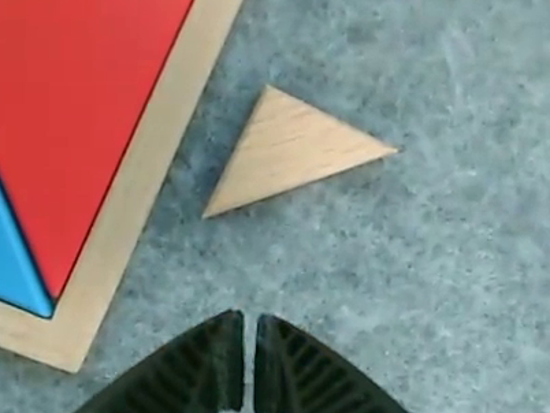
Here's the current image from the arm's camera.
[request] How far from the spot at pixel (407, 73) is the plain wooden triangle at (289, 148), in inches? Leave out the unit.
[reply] 1.4
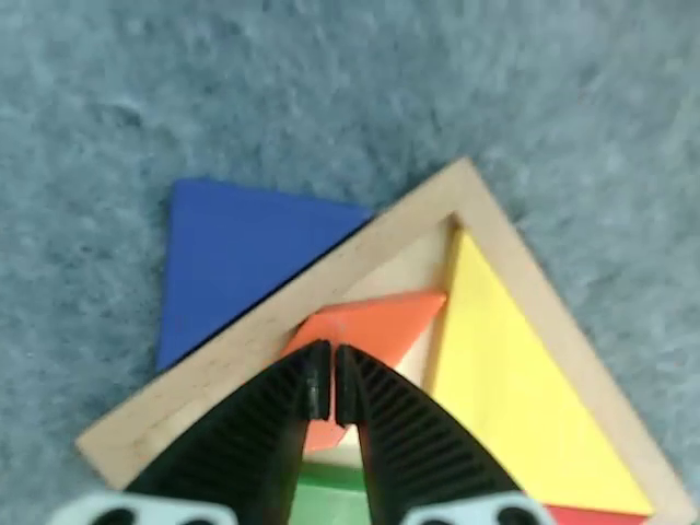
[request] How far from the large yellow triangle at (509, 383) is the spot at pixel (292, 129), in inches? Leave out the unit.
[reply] 3.3
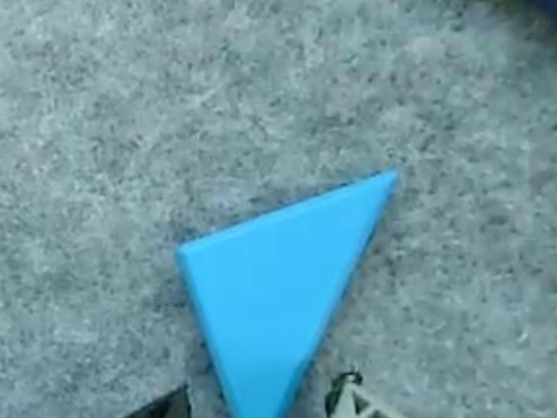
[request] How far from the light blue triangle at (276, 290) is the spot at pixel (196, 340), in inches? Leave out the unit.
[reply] 0.7
